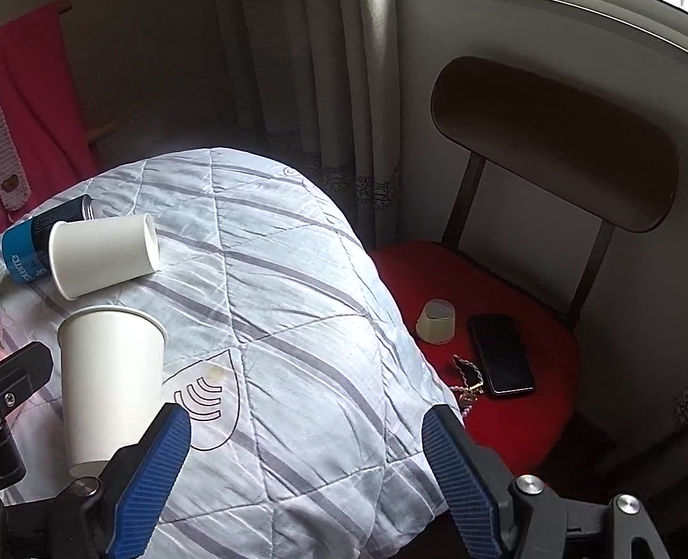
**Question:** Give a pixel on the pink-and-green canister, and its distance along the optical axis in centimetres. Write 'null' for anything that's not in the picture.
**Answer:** null

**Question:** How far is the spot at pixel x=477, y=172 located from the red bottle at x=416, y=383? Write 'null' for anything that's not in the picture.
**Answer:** null

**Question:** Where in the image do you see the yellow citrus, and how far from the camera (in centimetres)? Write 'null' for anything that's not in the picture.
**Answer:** null

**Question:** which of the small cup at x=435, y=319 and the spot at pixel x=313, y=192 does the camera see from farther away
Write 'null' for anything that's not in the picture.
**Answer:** The small cup at x=435, y=319.

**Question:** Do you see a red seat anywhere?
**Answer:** Yep.

